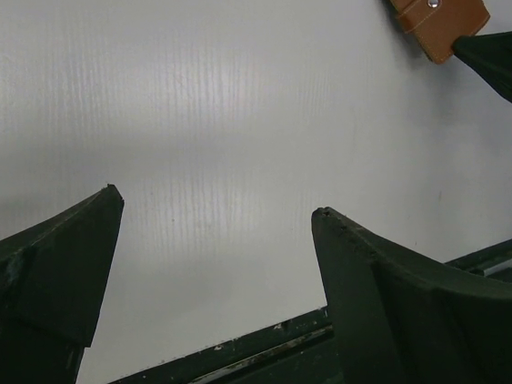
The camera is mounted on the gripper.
lateral correction for the card holder seen at (432, 2)	Right.
the card holder seen at (432, 2) ahead of fingertips along the tool axis	0.25 m.
